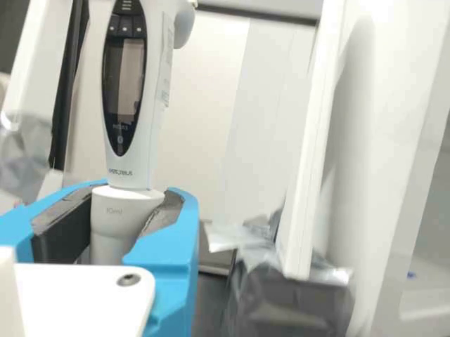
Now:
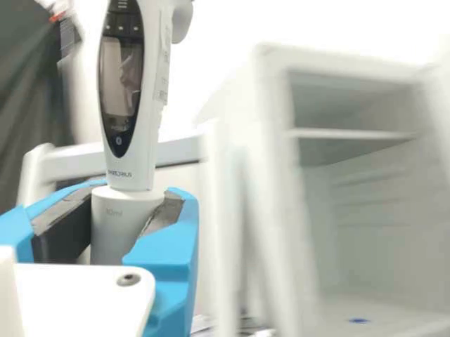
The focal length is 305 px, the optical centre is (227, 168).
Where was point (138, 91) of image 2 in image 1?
moved
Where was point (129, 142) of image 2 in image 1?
moved
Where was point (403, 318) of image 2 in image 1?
out of view
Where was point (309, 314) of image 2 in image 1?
[409, 265]
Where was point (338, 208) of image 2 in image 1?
hidden
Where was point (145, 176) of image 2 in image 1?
moved
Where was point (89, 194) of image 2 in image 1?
on the gripper
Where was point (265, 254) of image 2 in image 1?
[365, 178]
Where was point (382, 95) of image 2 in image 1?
out of view
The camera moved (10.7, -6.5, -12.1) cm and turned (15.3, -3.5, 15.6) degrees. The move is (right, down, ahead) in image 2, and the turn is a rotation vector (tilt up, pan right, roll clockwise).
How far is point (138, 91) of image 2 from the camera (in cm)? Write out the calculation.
In image 1: it moved, so can't triangulate
Depth ≈ 10.3 cm
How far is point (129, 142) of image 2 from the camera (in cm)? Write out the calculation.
In image 1: it moved, so can't triangulate
Depth ≈ 10.8 cm
